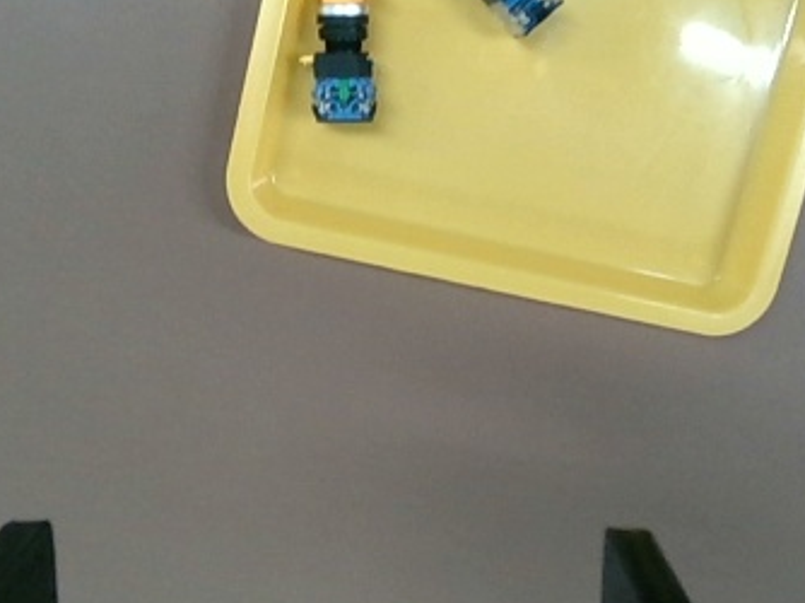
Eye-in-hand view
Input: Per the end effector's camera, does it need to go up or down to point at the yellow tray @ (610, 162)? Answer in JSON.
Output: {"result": "up"}
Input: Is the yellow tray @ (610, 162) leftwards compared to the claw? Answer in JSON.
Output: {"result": false}
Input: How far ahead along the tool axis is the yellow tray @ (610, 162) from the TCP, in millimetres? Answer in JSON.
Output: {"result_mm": 409}
